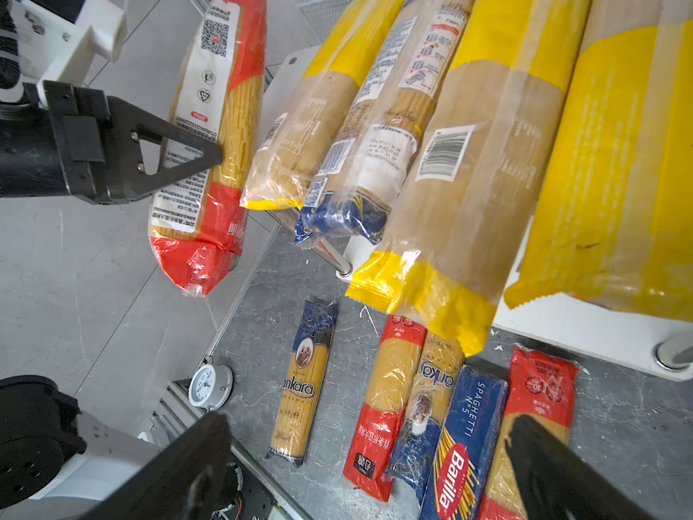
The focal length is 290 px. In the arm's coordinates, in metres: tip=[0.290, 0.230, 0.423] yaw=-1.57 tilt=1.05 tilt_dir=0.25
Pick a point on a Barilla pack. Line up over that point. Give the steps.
Barilla pack: pixel (466, 446)
Going straight down, the gripper lands at: (475, 436)
Error right in the image ≈ -0.014 m
Error up in the image ≈ -0.011 m
Image right, in the arm's axes = (cos(yaw), sin(yaw)) = (cos(-1.57), sin(-1.57)) = (0.001, -1.000)
Image up, in the arm's axes = (-sin(yaw), cos(yaw)) = (1.000, 0.001)
Move = error right × image right + error up × image up = -0.014 × (0.001, -1.000) + (-0.011) × (1.000, 0.001) = (-0.011, 0.014) m
Goal = tip + move = (0.290, 0.230) + (-0.011, 0.014) = (0.279, 0.244) m
Distance to move = √((-0.011)² + 0.014²) = 0.018 m
Lined up already (within 0.02 m)? 0.018 < 0.02, so yes
